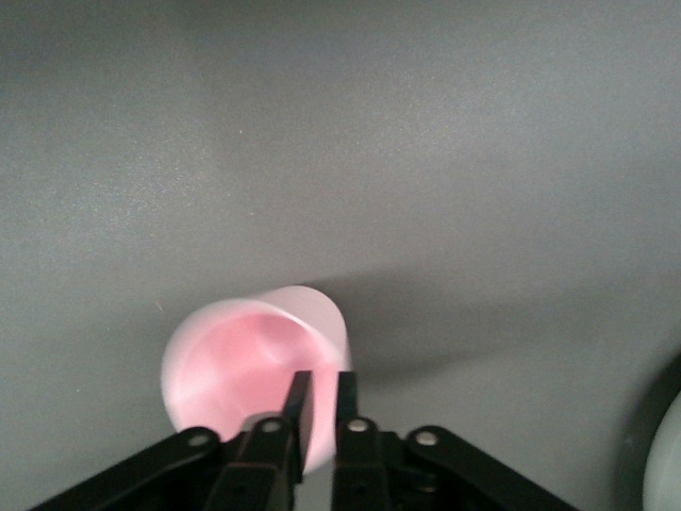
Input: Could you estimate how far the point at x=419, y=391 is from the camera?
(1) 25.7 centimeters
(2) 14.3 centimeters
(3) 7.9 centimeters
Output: 1
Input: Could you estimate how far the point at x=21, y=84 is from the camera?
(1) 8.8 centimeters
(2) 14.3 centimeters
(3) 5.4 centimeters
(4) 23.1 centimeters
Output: 4
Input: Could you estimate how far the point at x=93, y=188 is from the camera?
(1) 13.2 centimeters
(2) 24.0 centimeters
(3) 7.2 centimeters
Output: 2
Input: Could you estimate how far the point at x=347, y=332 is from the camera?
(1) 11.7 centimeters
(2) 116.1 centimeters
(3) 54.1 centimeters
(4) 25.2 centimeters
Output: 4
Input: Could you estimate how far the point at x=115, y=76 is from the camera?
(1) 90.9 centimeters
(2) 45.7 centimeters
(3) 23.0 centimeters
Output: 3
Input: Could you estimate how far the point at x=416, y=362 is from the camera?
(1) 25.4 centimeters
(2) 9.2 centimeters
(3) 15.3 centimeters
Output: 1
